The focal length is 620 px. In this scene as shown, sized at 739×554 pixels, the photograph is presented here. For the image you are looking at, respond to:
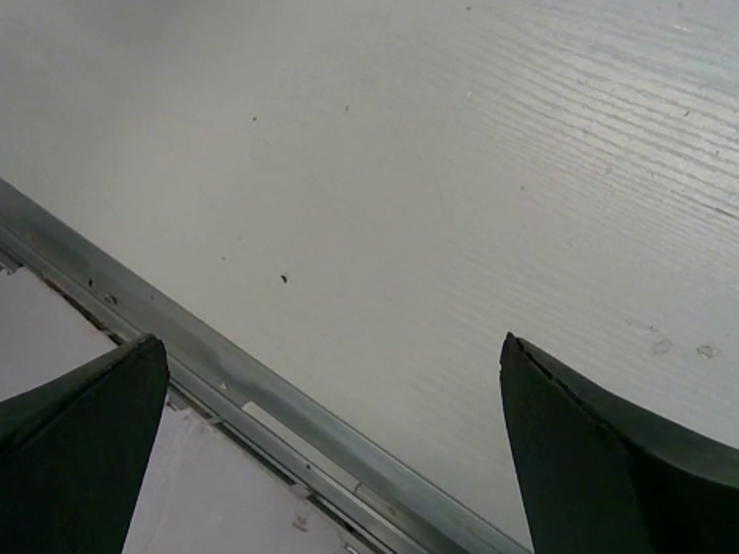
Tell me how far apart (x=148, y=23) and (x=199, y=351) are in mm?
197

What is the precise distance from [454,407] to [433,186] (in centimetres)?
9.9

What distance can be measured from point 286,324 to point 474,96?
0.14 meters

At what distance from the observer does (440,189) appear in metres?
0.28

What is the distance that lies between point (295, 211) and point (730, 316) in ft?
0.64

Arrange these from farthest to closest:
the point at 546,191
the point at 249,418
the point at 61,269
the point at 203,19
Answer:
the point at 61,269
the point at 203,19
the point at 249,418
the point at 546,191

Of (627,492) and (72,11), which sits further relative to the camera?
(72,11)

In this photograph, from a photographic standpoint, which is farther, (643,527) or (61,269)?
(61,269)

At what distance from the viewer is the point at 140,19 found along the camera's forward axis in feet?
1.21

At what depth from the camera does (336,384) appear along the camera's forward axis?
0.980 feet

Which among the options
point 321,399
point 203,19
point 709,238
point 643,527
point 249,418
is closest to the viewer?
point 643,527

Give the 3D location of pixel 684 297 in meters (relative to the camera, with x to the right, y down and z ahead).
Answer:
(0.120, 0.008, 0.237)

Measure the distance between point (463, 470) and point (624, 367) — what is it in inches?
3.17

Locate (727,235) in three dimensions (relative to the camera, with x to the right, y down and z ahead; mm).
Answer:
(133, -15, 232)

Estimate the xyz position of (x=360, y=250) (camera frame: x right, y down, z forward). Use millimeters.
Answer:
(-4, -13, 297)

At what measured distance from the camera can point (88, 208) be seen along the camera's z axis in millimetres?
379

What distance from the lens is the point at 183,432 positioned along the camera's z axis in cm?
33.1

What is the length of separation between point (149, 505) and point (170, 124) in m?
0.21

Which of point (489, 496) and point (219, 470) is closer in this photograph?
point (489, 496)

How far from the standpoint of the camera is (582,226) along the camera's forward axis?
0.25 m

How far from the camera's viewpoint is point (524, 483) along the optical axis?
130 millimetres

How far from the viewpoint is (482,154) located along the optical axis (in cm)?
27.4

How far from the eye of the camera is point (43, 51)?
0.40 metres
